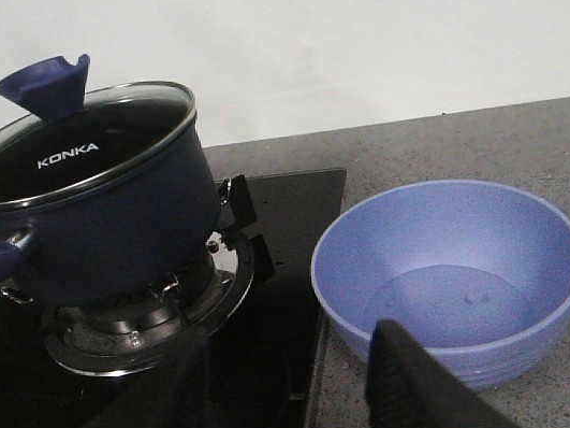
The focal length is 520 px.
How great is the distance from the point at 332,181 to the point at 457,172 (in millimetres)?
119

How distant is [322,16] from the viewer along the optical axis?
0.558 metres

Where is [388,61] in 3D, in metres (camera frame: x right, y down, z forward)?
(0.113, -0.166, 0.577)

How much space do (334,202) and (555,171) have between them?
0.193 meters

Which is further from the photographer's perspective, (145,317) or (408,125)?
(408,125)

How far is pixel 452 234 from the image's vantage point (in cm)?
37.2

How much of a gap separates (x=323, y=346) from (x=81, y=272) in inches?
6.46

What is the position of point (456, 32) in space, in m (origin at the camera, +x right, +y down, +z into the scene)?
(0.179, -0.189, 0.550)

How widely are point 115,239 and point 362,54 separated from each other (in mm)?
368

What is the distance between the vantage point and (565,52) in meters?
0.548

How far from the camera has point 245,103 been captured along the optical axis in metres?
0.628

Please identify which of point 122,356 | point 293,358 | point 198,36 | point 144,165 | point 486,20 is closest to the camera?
point 144,165

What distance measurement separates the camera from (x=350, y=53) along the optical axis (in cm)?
57.6

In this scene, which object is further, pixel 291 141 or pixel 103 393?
pixel 291 141

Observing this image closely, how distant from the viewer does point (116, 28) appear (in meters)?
0.596

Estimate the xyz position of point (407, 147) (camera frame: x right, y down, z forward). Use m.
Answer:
(0.128, -0.069, 0.547)

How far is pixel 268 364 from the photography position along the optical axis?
0.348 metres

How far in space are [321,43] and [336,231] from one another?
30.2 cm

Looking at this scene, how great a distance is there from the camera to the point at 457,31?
1.802ft

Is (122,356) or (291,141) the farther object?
(291,141)

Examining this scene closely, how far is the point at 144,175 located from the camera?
315 millimetres

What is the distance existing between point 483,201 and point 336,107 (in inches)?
11.85

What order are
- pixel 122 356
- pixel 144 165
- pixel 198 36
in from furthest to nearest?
pixel 198 36 > pixel 122 356 > pixel 144 165
